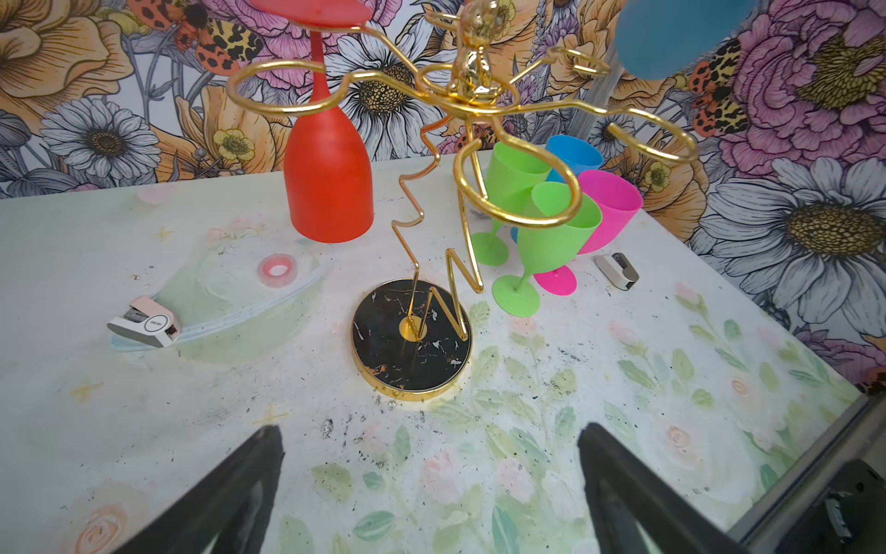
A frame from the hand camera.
range to the small stapler at pixel x=149, y=324:
341 millimetres
the small stapler at pixel x=149, y=324 length estimate:
61 millimetres
